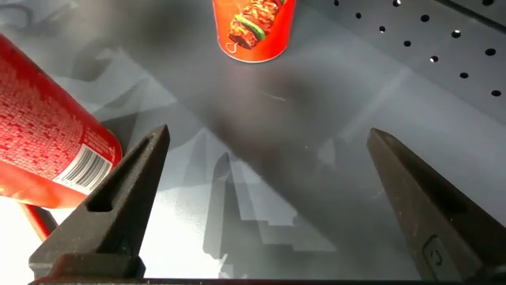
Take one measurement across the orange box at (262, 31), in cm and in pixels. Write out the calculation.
Real span ≈ 6.7 cm
Opposite edges: (217, 31), (289, 31)
Apparent span = 289 − 217 = 72 px
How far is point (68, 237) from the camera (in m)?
0.067
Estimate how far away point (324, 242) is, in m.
0.177
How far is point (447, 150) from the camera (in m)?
0.212
